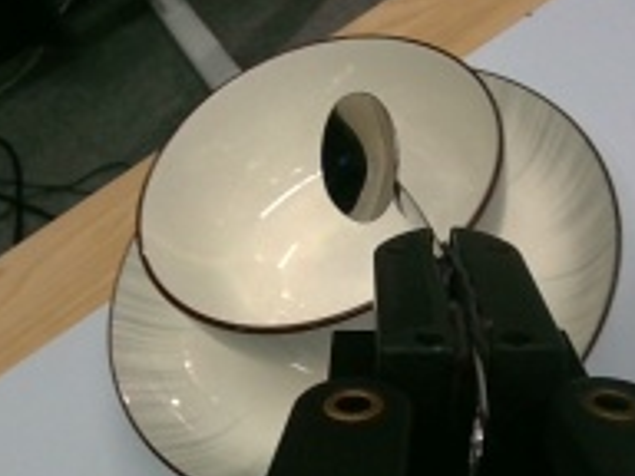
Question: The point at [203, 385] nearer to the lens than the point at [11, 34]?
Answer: yes

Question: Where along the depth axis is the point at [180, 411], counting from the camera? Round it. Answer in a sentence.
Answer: Looking through the camera, the point at [180, 411] is about 24 centimeters away.

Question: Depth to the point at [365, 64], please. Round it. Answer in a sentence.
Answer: The range from the camera to the point at [365, 64] is 25 centimeters.

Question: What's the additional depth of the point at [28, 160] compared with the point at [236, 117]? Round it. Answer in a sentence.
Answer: Subtracting the depth of the point at [236, 117] from that of the point at [28, 160] gives 135 centimeters.

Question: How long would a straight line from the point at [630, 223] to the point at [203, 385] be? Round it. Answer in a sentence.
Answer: The direct distance between the point at [630, 223] and the point at [203, 385] works out to 16 centimeters.

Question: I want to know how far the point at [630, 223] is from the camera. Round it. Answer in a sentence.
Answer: Relative to the camera, the point at [630, 223] sits at a depth of 25 centimeters.

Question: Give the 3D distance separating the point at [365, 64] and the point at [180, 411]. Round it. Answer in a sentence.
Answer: The distance of the point at [365, 64] from the point at [180, 411] is about 13 centimeters.

